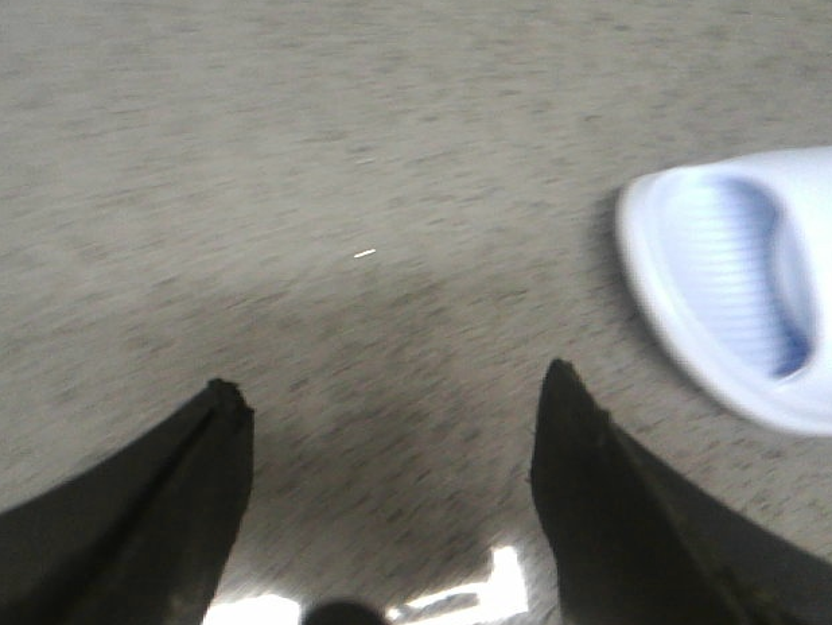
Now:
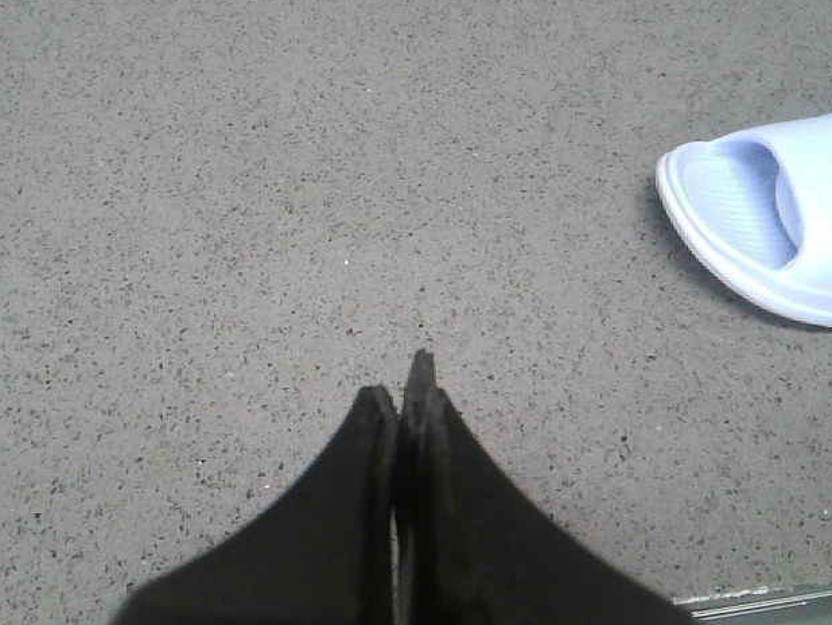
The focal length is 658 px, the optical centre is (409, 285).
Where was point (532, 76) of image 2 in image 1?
[453, 25]
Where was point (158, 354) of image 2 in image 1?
out of view
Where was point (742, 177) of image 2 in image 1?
[731, 216]
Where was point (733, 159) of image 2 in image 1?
[721, 191]
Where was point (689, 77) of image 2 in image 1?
[664, 33]
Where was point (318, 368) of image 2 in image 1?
hidden
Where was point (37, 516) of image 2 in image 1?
out of view
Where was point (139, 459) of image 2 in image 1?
out of view
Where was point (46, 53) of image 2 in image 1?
out of view
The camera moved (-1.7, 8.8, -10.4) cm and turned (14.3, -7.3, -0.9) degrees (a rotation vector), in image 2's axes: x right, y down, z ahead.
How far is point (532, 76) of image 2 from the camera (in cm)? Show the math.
Same point in image 1: (453, 25)
Lens distortion: small
Corrected for the turn = (453, 25) rotated by (-14.3, 7.3, 0.9) degrees = (536, 200)
Parallax in y = 200 − 76 = 124 px
Pixels from centre = 200 − 285 = -85 px
Depth = (focal length × move down − pixels from centre × move ahead) ÷ parallax = (658 × 8.8 − (-85) × (-10.4)) ÷ 124 = (5790.4 − 884) ÷ 124 = 4906.4 ÷ 124 = 39.6 cm
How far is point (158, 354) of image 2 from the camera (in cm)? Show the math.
Same point in image 1: out of view, so can't triangulate
Depth by eye ≈ 30.4 cm
